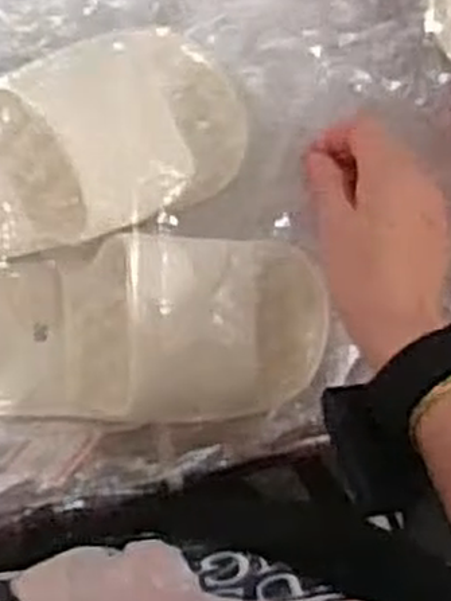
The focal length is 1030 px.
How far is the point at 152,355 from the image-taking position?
520 mm

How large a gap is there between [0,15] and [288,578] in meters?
0.334

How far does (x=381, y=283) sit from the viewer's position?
1.624 ft

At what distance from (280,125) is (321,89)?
2.8cm

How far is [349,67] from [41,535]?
0.298 m

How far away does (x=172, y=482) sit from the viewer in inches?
22.21

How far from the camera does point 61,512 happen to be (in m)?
0.537

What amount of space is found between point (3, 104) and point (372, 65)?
0.197 metres

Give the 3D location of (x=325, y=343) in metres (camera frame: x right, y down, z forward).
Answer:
(0.055, 0.024, 0.575)

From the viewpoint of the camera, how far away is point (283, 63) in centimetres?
56.7

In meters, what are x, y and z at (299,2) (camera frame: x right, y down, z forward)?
(0.039, -0.155, 0.562)

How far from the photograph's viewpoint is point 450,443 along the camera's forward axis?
46.3 cm

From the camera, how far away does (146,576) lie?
449 mm

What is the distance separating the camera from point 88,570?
0.455m

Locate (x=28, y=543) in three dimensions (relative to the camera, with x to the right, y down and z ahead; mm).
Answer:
(-102, 126, 526)

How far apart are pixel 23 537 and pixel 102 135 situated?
20.7 cm

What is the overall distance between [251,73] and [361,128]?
68mm

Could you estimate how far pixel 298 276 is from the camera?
0.577 metres
